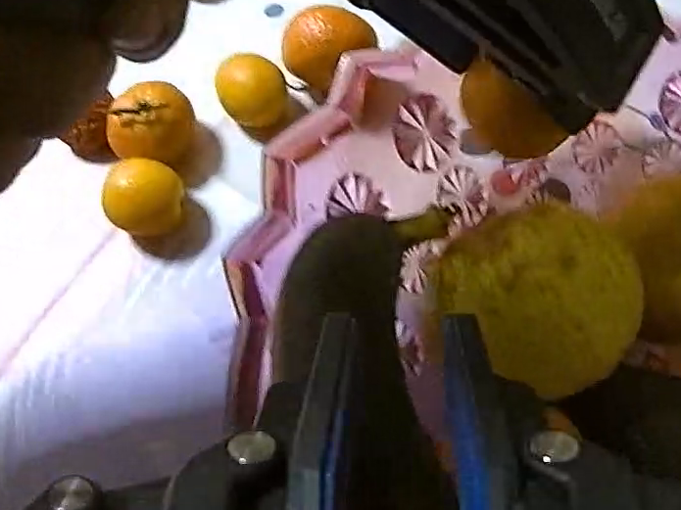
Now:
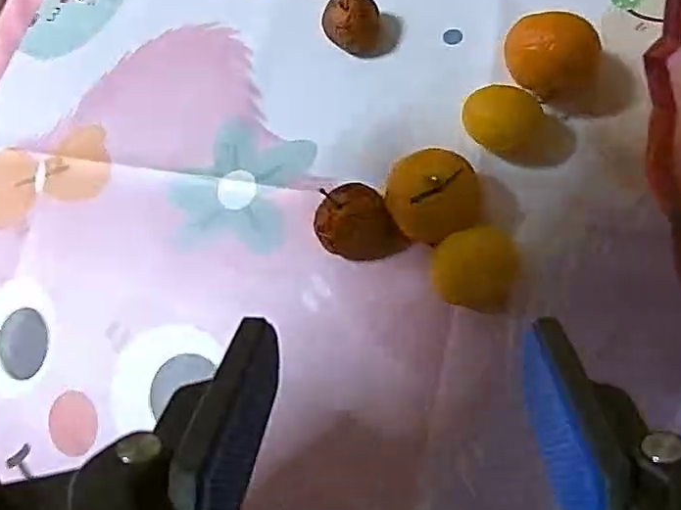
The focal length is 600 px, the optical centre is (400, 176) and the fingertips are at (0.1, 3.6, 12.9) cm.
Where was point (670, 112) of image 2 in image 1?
[341, 117]
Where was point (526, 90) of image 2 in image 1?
[284, 71]
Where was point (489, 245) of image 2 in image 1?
[154, 179]
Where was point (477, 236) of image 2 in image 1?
[145, 168]
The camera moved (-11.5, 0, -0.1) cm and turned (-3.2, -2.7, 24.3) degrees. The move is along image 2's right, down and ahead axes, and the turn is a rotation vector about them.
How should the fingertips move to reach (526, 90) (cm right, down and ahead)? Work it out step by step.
In image 1: (284, 71)
Lens distortion: small
Without the rotation = (284, 71) rotated by (3.2, 2.7, -24.3) degrees = (272, 90)
Shift in x = 272 - 526 = -254 px
Pixels from centre = 272 - 400 = -128 px
Depth = (focal length * move right - pixels from centre * move ahead) / shift = (600 * (-11.5) - (-128) * (-0.1)) / (-254) = (-6900 - 12.8) / (-254) = -6912.8 / (-254) = 27.2 cm
Right of the camera ≈ 5.9 cm
Down from the camera ≈ -4.0 cm
From the fingertips = (right, down, depth) - fingertips = (5.9, -4.0, 27.2) - (0.1, 3.6, 12.9) = (5.8, -7.6, 14.3) cm
Between the fingers? no
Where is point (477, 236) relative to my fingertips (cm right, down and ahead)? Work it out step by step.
In image 1: (145, 168)
Lens distortion: significant, but it mostly cancels in the depth
Without the rotation = (145, 168) rotated by (3.2, 2.7, -24.3) degrees = (189, 234)
Shift in x = 189 - 477 = -288 px
Pixels from centre = 189 - 400 = -211 px
Depth = (focal length * move right - pixels from centre * move ahead) / shift = (600 * (-11.5) - (-211) * (-0.1)) / (-288) = (-6900 - 21.1) / (-288) = -6921.1 / (-288) = 24.0 cm
Right of the camera = (x - centre x) * depth / focal length = (477 - 400) * 24.0 / 600 = 3.1 cm
Down from the camera = (y - centre y) * depth / focal length = (236 - 176) * 24.0 / 600 = 2.4 cm
From the fingertips = (right, down, depth) - fingertips = (3.1, 2.4, 24.0) - (0.1, 3.6, 12.9) = (3.0, -1.2, 11.1) cm
Between the fingers? no
